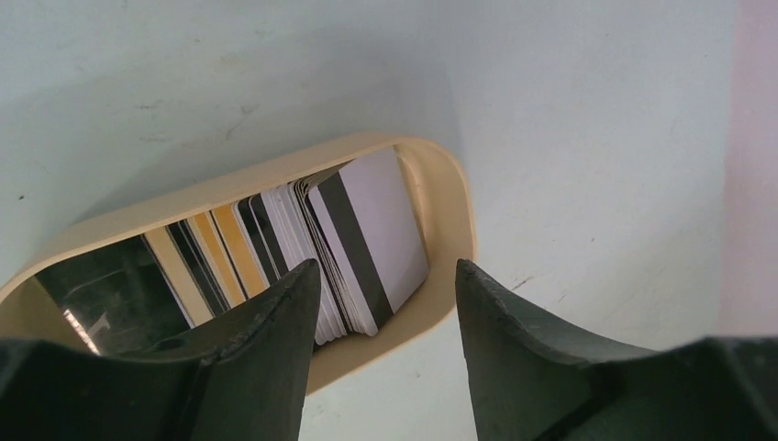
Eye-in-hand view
left or right from the fingertips to the tan tray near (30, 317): left
camera range to the tan tray: 13.8 cm
